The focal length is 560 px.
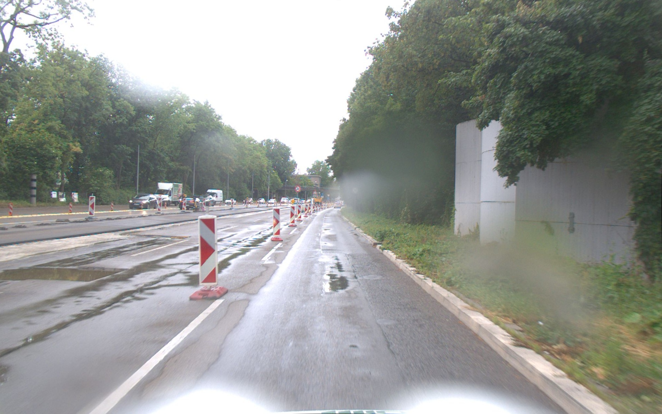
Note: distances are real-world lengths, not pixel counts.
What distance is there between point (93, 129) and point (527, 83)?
55.2 m

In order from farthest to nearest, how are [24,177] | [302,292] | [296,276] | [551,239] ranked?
[24,177], [551,239], [296,276], [302,292]

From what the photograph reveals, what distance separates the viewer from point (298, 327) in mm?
6960

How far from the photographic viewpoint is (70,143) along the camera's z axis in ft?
168

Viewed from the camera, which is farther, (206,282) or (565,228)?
(565,228)

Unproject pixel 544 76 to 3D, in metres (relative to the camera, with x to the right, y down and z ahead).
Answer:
(3.92, -2.27, 10.46)

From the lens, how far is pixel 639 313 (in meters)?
6.76

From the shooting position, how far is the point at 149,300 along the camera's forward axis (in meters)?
8.56

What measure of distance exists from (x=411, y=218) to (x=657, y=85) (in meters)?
23.3

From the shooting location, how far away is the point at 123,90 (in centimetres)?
6417

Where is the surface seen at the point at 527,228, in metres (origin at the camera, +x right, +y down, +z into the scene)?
(5.17, 0.64, 15.06)

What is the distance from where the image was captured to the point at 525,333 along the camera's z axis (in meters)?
6.03

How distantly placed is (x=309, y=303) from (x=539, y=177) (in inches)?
346

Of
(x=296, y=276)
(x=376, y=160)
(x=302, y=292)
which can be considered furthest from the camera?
(x=376, y=160)

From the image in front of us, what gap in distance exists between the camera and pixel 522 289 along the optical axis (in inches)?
345

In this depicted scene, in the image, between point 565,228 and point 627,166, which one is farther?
point 565,228

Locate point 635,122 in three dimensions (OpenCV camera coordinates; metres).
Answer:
(5.01, -1.30, 9.33)

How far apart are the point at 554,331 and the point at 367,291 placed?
426 cm

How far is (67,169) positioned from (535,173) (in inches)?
1871

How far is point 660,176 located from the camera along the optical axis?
402 inches

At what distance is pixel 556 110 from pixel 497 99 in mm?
1830

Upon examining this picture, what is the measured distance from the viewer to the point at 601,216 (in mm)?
13902

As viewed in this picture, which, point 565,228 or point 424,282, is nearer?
point 424,282
